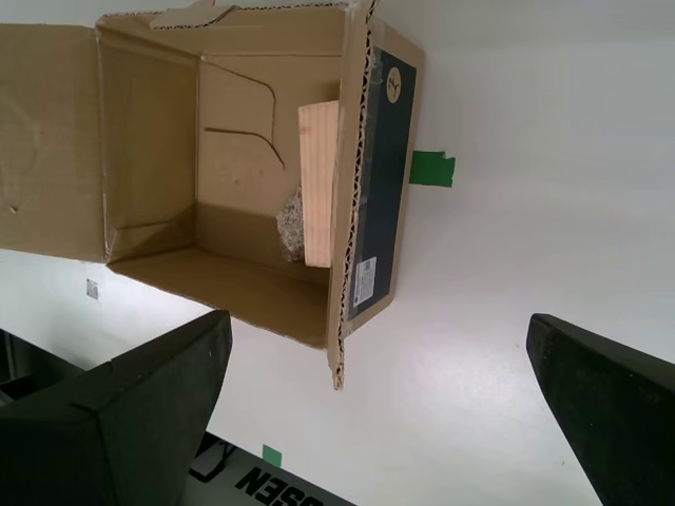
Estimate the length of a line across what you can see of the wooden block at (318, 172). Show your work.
True span ≈ 12.3 cm
Edge pixels: (318, 103), (318, 266)
Span in the image = 266 - 103 = 163 px
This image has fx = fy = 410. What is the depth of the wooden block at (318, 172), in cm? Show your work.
Distance = focal length · true span / span in the image = 410 · 12.3 / 163 = 30.9 cm
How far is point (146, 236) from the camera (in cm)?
38.9
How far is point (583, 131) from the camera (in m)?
0.264
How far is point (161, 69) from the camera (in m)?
0.367
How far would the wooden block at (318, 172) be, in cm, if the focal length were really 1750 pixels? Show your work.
Distance = focal length · true span / span in the image = 1750 · 12.3 / 163 = 132.1 cm
